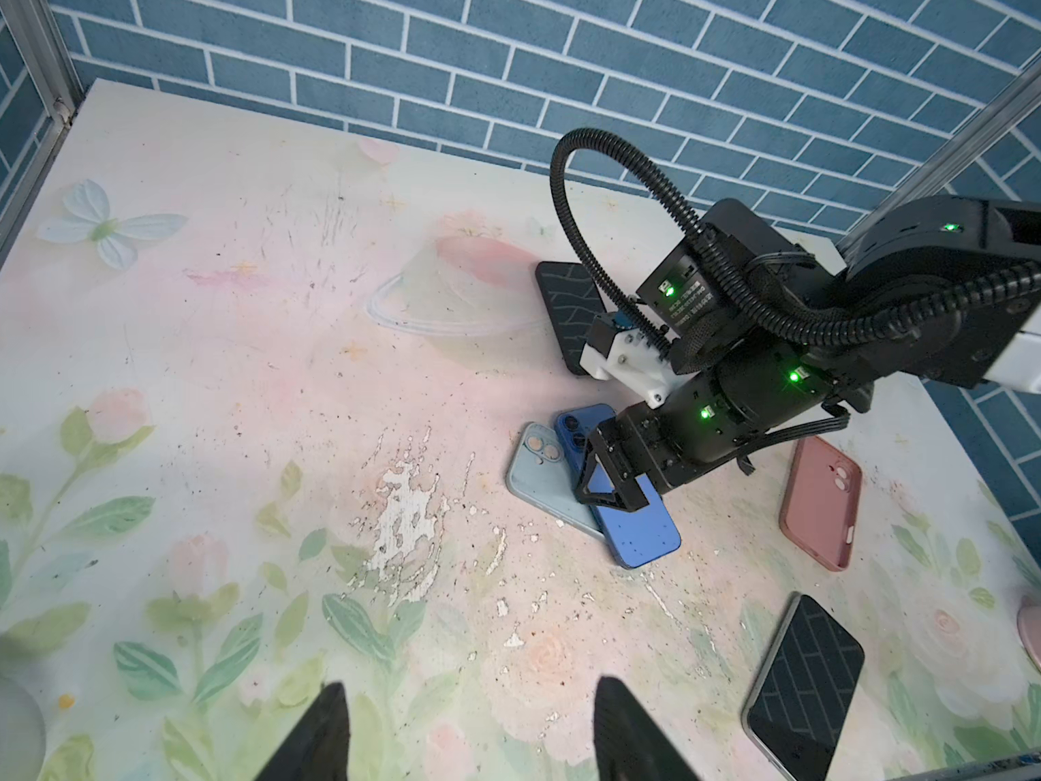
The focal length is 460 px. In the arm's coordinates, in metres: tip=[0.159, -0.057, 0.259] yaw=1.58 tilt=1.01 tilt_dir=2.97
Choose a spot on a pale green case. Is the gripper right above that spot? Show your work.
Pale green case: at (535, 476)
Going straight down, the gripper lands at: (358, 714)
Error right in the picture ~ 0.138 m
Error up in the picture ~ 0.174 m
Picture right, in the arm's axes = (cos(yaw), sin(yaw)) = (cos(1.58), sin(1.58)) = (-0.009, 1.000)
Picture up, in the arm's axes = (-sin(yaw), cos(yaw)) = (-1.000, -0.009)
Move = error right * picture right + error up * picture up = 0.138 * (-0.009, 1.000) + 0.174 * (-1.000, -0.009) = (-0.175, 0.136) m
Target = tip + move = (0.159, -0.057) + (-0.175, 0.136) = (-0.016, 0.079) m
Length of the move = sqrt((-0.175)**2 + 0.136**2) = 0.222 m
Lined up (within 0.02 m)? 0.222 >= 0.02, so no
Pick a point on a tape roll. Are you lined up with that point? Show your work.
Tape roll: at (14, 725)
Going straight down, the gripper lands at: (358, 714)
Error right in the picture ~ -0.183 m
Error up in the picture ~ -0.004 m
Picture right, in the arm's axes = (cos(yaw), sin(yaw)) = (cos(1.58), sin(1.58)) = (-0.009, 1.000)
Picture up, in the arm's axes = (-sin(yaw), cos(yaw)) = (-1.000, -0.009)
Move = error right * picture right + error up * picture up = -0.183 * (-0.009, 1.000) + (-0.004) * (-1.000, -0.009) = (0.006, -0.183) m
Target = tip + move = (0.159, -0.057) + (0.006, -0.183) = (0.165, -0.240) m
Length of the move = sqrt(0.006**2 + (-0.183)**2) = 0.183 m
Lined up (within 0.02 m)? 0.183 >= 0.02, so no
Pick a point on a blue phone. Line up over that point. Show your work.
Blue phone: at (646, 532)
Going straight down, the gripper lands at: (358, 714)
Error right in the picture ~ 0.228 m
Error up in the picture ~ 0.124 m
Picture right, in the arm's axes = (cos(yaw), sin(yaw)) = (cos(1.58), sin(1.58)) = (-0.009, 1.000)
Picture up, in the arm's axes = (-sin(yaw), cos(yaw)) = (-1.000, -0.009)
Move = error right * picture right + error up * picture up = 0.228 * (-0.009, 1.000) + 0.124 * (-1.000, -0.009) = (-0.126, 0.227) m
Target = tip + move = (0.159, -0.057) + (-0.126, 0.227) = (0.033, 0.170) m
Length of the move = sqrt((-0.126)**2 + 0.227**2) = 0.260 m
Lined up before the move (within 0.02 m)? 0.260 >= 0.02, so no
